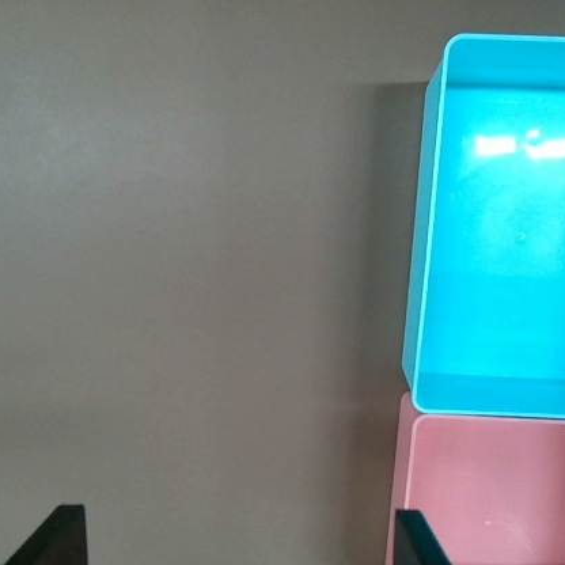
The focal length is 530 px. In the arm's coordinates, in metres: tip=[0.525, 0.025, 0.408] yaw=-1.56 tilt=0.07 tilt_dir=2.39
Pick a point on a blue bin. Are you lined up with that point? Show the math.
Blue bin: at (429, 230)
Where the gripper would land: (283, 321)
Offset right in the picture: about 0.128 m
Offset up in the picture: about 0.094 m
Picture right, in the arm's axes = (cos(yaw), sin(yaw)) = (cos(-1.56), sin(-1.56)) = (0.011, -1.000)
Picture up, in the arm's axes = (-sin(yaw), cos(yaw)) = (1.000, 0.011)
Move = offset right * picture right + offset up * picture up = 0.128 * (0.011, -1.000) + 0.094 * (1.000, 0.011) = (0.095, -0.127) m
New position = tip + move = (0.525, 0.025) + (0.095, -0.127) = (0.620, -0.102) m
Length of the move = sqrt(0.095^2 + (-0.127)^2) = 0.159 m
Lined up (within 0.02 m)? 0.159 >= 0.02, so no
